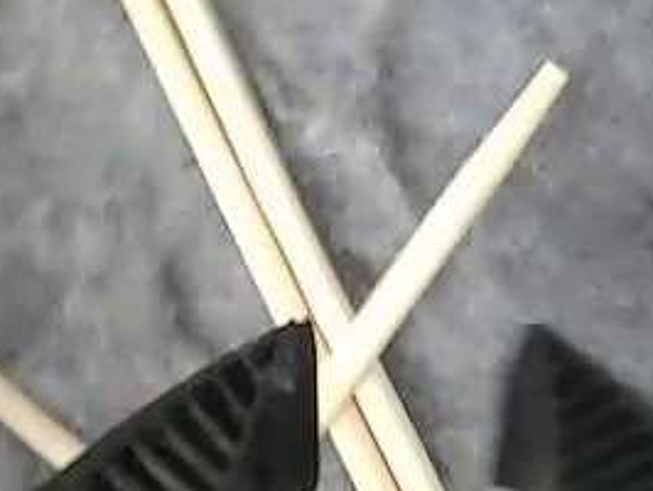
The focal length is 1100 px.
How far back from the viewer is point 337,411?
0.17m

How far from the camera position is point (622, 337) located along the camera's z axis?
155mm

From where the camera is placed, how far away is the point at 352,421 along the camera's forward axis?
16.5 centimetres

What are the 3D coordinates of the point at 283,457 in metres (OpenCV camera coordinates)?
(-0.004, 0.022, 0.119)

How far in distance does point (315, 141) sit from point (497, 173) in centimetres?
3.0

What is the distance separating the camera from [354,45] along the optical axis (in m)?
0.17

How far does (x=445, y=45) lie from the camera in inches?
6.53

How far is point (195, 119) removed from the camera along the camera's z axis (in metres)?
0.18

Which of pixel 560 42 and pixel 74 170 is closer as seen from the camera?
pixel 560 42

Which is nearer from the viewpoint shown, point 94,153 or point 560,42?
point 560,42

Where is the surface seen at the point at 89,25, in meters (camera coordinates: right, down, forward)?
(-0.041, -0.038, 0.192)

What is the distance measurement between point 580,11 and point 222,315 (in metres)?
0.07

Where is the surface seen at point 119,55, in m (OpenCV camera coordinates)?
(-0.035, -0.032, 0.189)

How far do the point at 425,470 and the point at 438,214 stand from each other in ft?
0.12

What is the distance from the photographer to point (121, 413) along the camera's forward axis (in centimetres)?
18.5

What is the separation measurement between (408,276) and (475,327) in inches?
0.49

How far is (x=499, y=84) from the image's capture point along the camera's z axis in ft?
0.53

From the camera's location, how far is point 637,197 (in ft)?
0.51

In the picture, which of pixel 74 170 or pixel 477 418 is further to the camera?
pixel 74 170

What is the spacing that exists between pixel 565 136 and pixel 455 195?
1.8 centimetres
